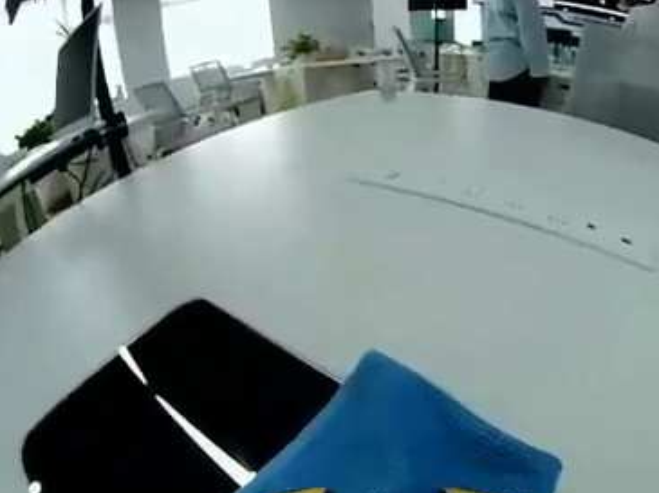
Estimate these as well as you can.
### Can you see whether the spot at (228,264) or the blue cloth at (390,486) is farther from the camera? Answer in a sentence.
Of the spot at (228,264) and the blue cloth at (390,486), the more distant from the viewpoint is the spot at (228,264).

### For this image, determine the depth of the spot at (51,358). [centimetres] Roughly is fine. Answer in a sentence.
From the lens, the spot at (51,358) is about 22cm away.

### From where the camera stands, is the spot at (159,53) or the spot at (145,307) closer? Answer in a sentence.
For the spot at (159,53) versus the spot at (145,307), closer to the camera is the spot at (145,307).

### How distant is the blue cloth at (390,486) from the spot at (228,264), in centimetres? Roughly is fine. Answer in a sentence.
The distance of the spot at (228,264) from the blue cloth at (390,486) is about 22cm.

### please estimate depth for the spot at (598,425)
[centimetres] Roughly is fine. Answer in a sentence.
The image puts the spot at (598,425) at a depth of 13cm.

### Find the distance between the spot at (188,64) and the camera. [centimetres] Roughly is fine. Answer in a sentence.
The spot at (188,64) sits 465cm from the camera.

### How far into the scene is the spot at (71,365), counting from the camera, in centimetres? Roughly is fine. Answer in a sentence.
The camera sees the spot at (71,365) at a depth of 21cm.

